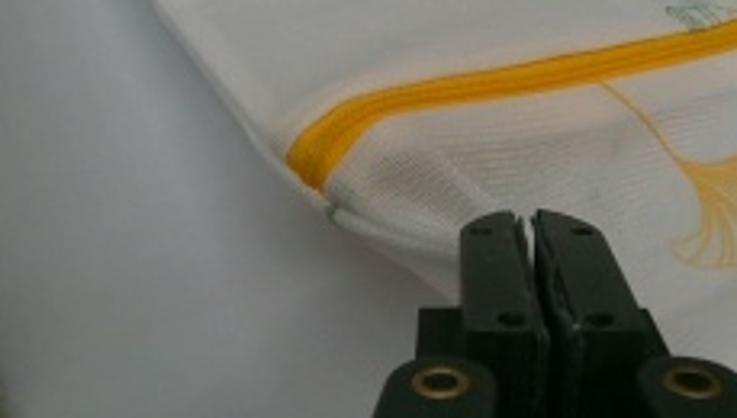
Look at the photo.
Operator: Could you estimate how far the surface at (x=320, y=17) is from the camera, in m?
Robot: about 0.187 m
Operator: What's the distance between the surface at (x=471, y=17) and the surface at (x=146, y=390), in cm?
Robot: about 12.2 cm
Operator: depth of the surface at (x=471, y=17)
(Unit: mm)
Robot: about 187 mm
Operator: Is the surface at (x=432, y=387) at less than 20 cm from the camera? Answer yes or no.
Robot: yes
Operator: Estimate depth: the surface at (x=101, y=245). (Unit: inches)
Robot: about 5.9 in
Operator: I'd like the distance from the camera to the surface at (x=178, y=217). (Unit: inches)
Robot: about 6.0 in
